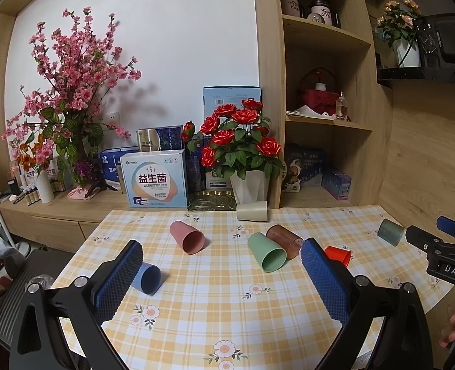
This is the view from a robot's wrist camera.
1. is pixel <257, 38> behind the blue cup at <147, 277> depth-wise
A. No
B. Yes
B
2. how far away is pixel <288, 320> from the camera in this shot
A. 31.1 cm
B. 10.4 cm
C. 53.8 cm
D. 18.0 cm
A
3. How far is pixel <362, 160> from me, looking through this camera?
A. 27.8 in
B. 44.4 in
A
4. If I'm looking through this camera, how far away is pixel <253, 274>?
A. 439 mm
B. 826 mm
A
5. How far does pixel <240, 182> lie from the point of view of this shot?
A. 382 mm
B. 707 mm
B
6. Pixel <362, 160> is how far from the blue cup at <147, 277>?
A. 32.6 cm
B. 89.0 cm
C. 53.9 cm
B
